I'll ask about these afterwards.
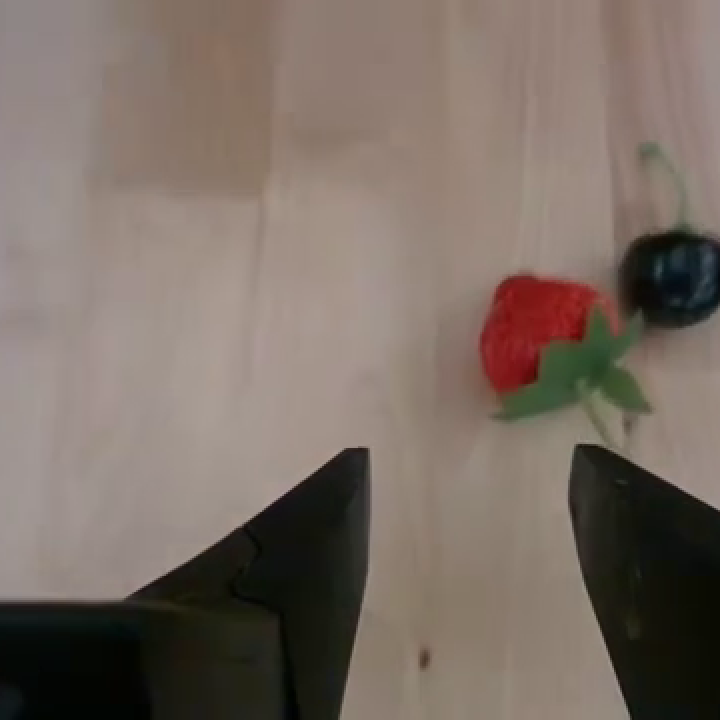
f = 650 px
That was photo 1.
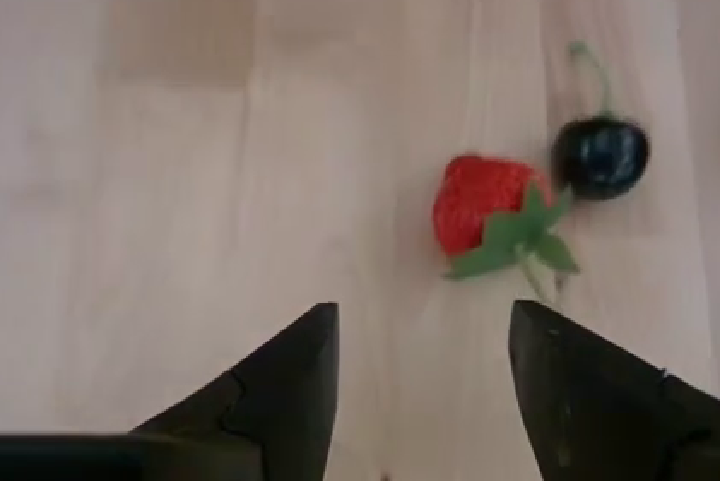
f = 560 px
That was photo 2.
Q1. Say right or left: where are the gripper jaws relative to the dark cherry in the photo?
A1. left

